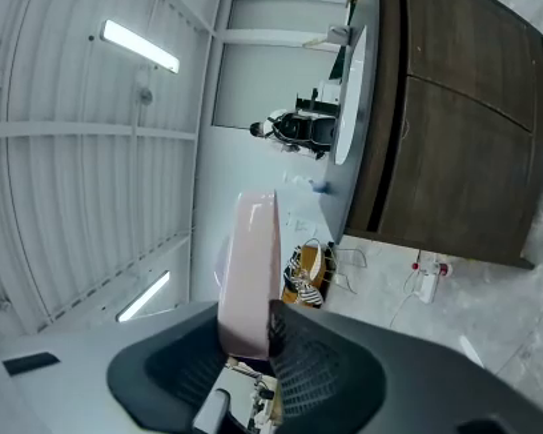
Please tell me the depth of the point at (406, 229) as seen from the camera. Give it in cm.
47.1

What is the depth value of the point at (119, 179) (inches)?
79.4

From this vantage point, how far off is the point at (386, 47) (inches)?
14.3

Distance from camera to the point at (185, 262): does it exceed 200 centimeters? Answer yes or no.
Yes.

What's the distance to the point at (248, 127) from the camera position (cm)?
319.4

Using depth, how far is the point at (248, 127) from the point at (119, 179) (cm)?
217.1

